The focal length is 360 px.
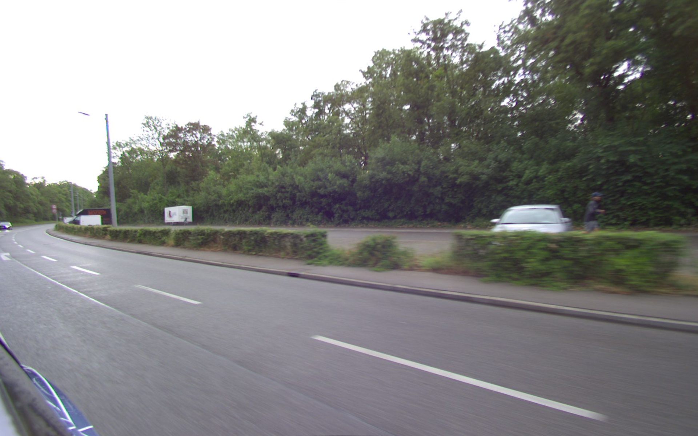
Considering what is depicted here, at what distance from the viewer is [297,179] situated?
33.9m

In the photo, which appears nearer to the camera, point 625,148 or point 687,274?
point 687,274

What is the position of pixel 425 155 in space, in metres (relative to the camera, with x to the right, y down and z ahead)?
(6.17, -4.47, 27.26)

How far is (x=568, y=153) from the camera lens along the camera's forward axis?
21910 mm

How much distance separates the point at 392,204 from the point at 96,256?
859 inches

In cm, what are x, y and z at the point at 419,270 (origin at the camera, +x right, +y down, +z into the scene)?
(182, 126, 871)

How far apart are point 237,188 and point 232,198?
1497 mm

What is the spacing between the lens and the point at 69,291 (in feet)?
25.9

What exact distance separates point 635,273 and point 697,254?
85cm

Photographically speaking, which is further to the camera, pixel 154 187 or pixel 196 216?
pixel 154 187

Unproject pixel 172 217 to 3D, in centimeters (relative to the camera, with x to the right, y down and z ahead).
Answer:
(-2677, 10, 5678)

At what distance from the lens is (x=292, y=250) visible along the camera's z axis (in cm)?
1208

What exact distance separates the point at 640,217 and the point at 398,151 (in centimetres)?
1509

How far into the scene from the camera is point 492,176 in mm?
23659

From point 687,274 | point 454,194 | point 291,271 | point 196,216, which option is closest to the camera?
point 687,274

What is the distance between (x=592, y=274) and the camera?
670cm

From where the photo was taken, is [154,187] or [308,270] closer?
[308,270]

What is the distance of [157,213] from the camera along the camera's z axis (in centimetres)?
6113

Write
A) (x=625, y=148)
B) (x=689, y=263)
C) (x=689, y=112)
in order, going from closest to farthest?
(x=689, y=263), (x=625, y=148), (x=689, y=112)

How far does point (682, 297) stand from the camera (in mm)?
5667

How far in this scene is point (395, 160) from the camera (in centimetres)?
2892

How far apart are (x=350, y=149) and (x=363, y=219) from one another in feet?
72.0

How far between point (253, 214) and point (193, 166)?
23.5m
